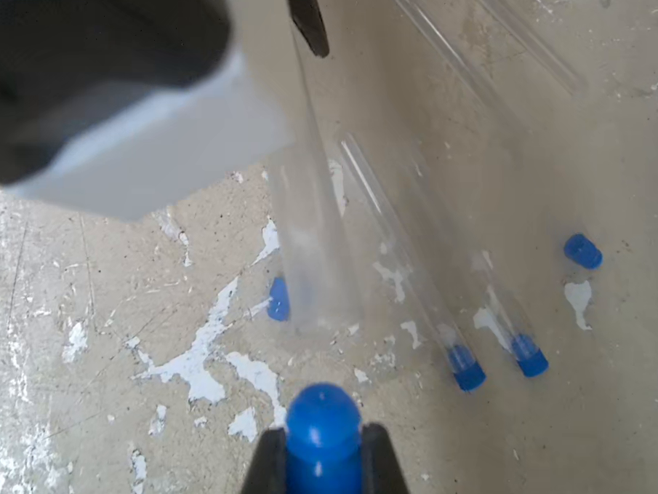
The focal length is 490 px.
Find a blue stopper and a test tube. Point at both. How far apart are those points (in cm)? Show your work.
Blue stopper: pixel (325, 417), depth ≈ 8.7 cm
Test tube: pixel (431, 311), depth ≈ 29.9 cm
Difference in the image plane ≈ 7.8 cm
Depth difference = 29.9 - 8.7 = 21.2 cm
Straight-line distance = √(difference in the image plane² + depth difference²) = √(7.8² + 21.2²) = 22.6 cm
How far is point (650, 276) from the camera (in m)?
0.339
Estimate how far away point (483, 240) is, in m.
0.316
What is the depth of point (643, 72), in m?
0.368
